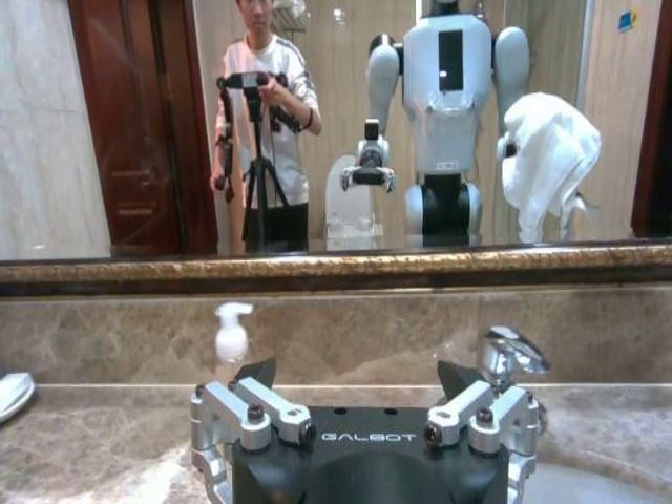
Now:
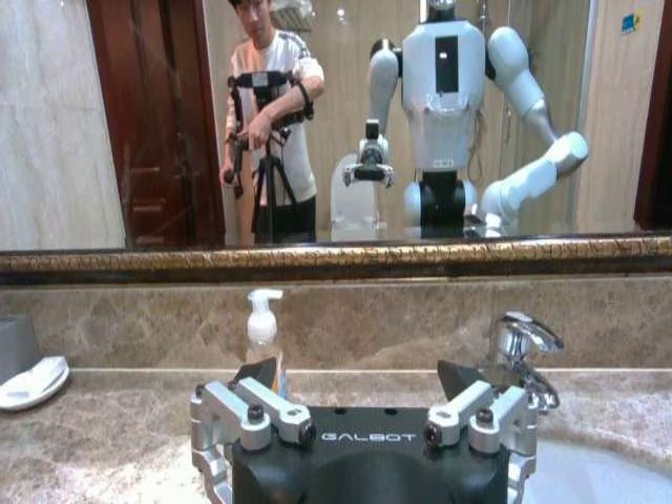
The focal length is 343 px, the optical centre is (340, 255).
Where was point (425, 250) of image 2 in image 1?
[407, 260]
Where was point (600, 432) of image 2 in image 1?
[591, 455]
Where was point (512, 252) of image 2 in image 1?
[499, 262]
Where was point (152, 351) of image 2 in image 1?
[123, 366]
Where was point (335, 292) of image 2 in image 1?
[313, 304]
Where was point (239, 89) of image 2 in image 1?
[229, 90]
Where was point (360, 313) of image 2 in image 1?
[340, 326]
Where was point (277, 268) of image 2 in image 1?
[253, 279]
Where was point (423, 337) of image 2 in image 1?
[406, 351]
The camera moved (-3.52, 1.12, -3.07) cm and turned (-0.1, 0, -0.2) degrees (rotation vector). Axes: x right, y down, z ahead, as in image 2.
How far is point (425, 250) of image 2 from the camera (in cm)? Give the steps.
Same point in image 1: (407, 260)
Lens distortion: small
Without the rotation = (407, 260) rotated by (0.1, 0, 0.2) degrees = (407, 260)
Parallax in x = 407 − 425 = -18 px
Pixels from centre = 407 − 340 = 67 px
Depth = (focal length × move right − pixels from centre × move ahead) ÷ parallax = (343 × (-3.52) − 67 × (-3.07)) ÷ (-18) = (-1207.36 − (-205.69)) ÷ (-18) = -1001.67 ÷ (-18) = 55.6 cm
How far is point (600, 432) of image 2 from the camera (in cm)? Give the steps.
Same point in image 1: (591, 455)
Lens distortion: small, but non-square pixels can throw off triangulation
Depth by eye ≈ 47.0 cm
